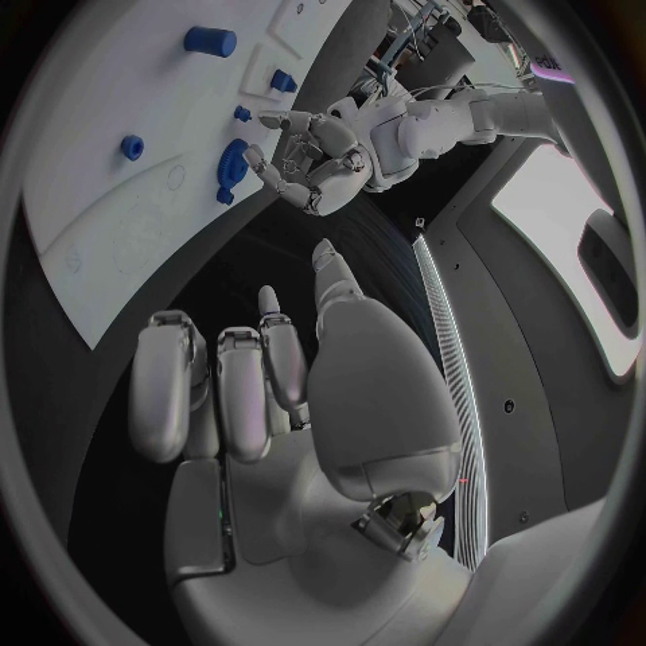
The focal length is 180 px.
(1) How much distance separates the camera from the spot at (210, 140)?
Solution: It's roughly 131 millimetres from the lens.
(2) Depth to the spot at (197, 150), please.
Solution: About 124 millimetres from the camera.
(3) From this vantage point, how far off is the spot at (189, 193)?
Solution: The spot at (189, 193) sits about 148 millimetres away.
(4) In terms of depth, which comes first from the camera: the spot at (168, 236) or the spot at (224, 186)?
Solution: The nearer one is the spot at (168, 236).
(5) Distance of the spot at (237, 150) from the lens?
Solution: Depth: 166 millimetres.
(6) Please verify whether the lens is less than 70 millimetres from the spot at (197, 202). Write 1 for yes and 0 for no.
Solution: 0
